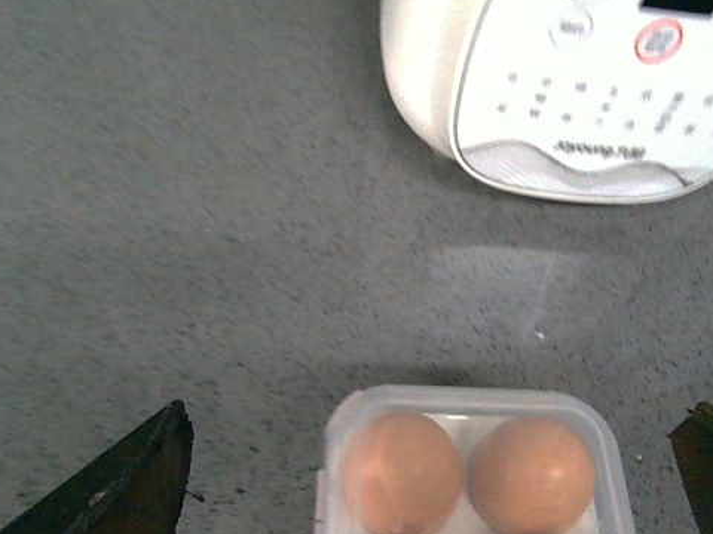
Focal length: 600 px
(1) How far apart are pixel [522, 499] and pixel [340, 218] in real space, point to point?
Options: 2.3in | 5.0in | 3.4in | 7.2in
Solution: 7.2in
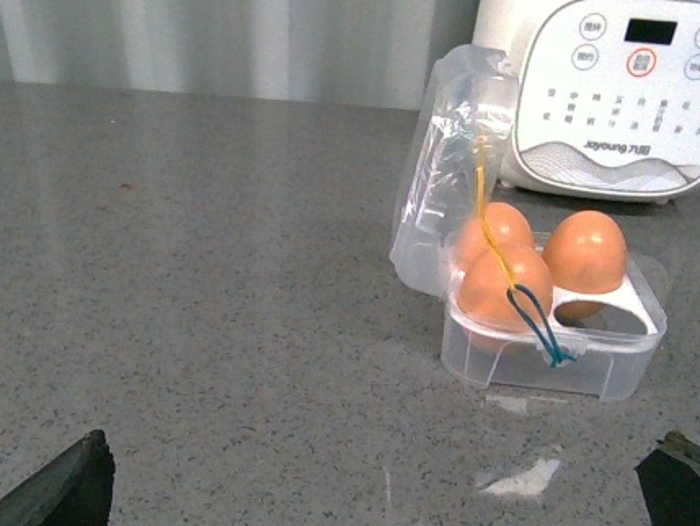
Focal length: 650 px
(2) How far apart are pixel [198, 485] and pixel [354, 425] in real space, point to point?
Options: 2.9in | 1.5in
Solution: 2.9in
